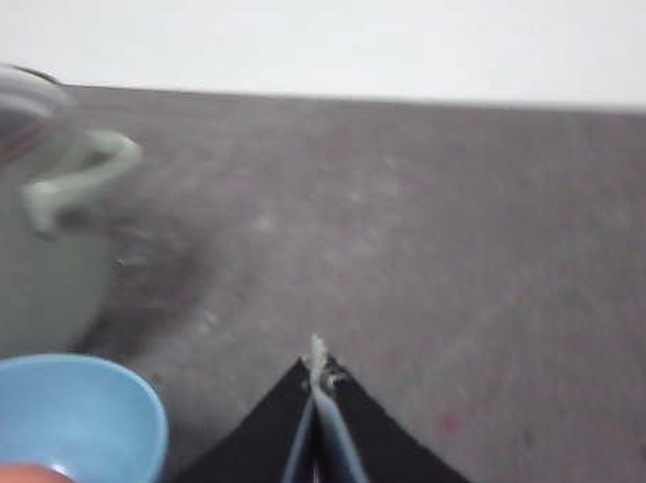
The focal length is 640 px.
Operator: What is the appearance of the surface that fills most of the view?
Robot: It is a mottled grey surface with scattered lighter patches and a few small reddish spots.
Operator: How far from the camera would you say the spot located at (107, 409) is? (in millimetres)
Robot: 286 mm
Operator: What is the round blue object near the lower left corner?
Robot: A blue bowl
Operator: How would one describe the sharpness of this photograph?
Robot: The photograph is noticeably blurred, with few crisp details.
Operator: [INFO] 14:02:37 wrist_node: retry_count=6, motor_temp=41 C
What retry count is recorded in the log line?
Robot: 6 retries
